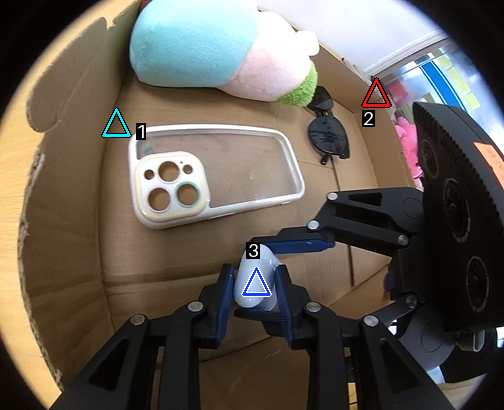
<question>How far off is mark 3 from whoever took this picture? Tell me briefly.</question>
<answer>The camera is 11.0 centimetres from mark 3.</answer>
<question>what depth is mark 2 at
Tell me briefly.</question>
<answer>Somewhere near 26.9 centimetres.</answer>
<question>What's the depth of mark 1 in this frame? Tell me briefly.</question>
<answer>Roughly 10.8 centimetres from the viewpoint.</answer>
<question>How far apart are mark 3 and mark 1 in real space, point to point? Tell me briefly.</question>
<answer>My estimate is 15.3 centimetres.</answer>
